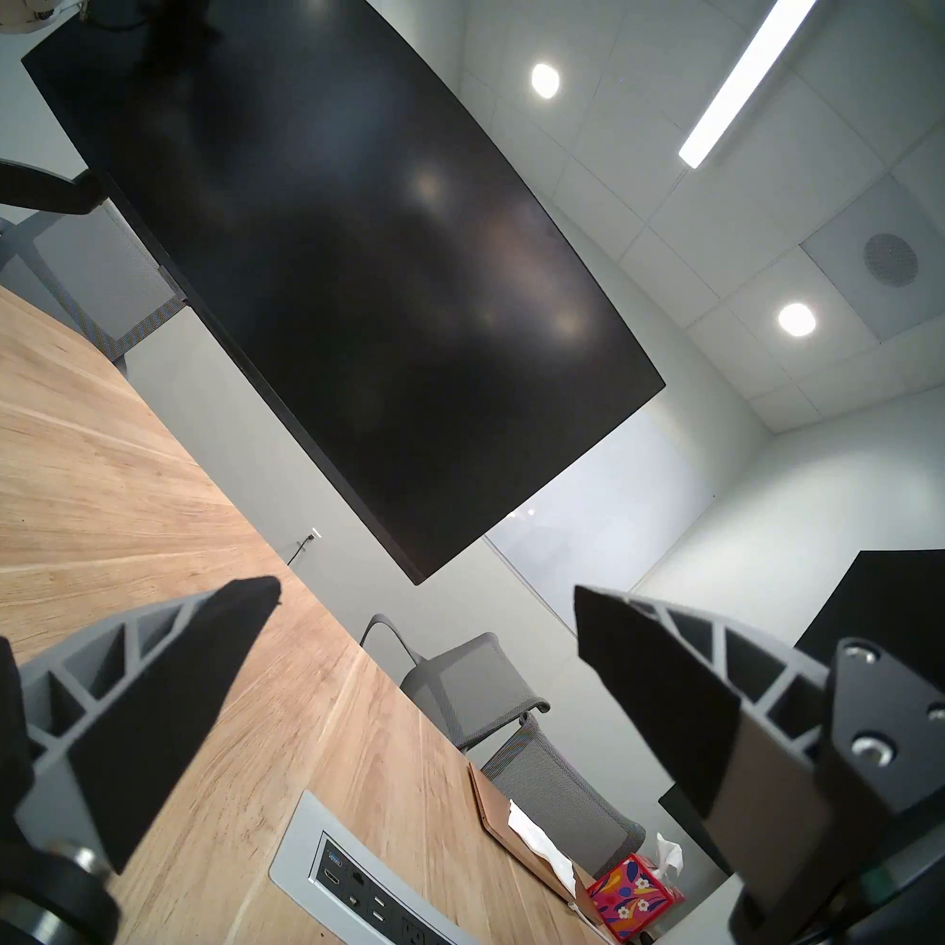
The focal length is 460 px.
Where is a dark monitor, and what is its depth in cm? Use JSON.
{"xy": [335, 215], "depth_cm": 37.9}
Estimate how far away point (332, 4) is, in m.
0.390
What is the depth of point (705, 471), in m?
2.680
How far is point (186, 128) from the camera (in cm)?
39.9
